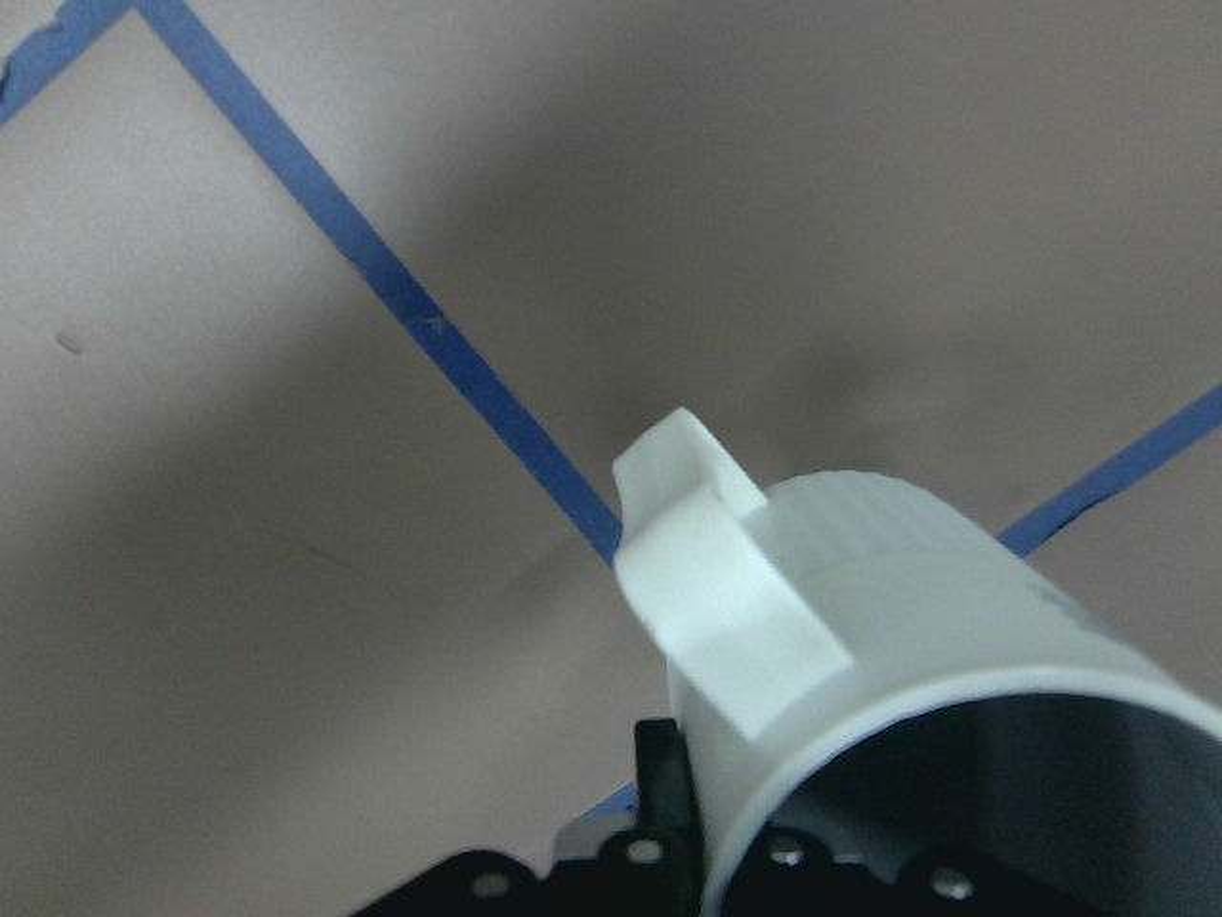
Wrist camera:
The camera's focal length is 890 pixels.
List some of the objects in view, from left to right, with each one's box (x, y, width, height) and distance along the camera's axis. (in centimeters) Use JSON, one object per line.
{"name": "blue tape", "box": [0, 0, 134, 126], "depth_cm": 20.2}
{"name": "blue tape", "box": [136, 0, 485, 562], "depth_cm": 21.8}
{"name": "blue tape", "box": [999, 386, 223, 170], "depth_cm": 23.2}

